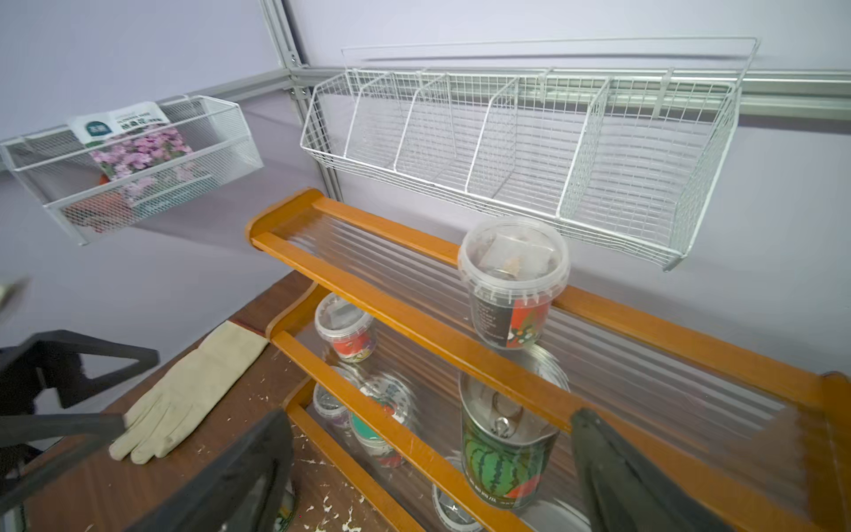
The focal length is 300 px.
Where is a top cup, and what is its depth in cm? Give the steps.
Position in the image: (512, 253)
Opposite edges: (469, 293), (569, 267)
Size in the image = sqrt((569 - 469)**2 + (293 - 267)**2) = 103 px
Physical size ~ 6.0 cm
Distance from the camera = focal length * physical size / size in the image = 300 * 6.0 / 103 = 17.5 cm
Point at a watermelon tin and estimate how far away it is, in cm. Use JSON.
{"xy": [509, 438], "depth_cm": 18.5}
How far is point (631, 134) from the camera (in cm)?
36.5
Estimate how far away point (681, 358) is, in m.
0.194
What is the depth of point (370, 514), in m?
0.389
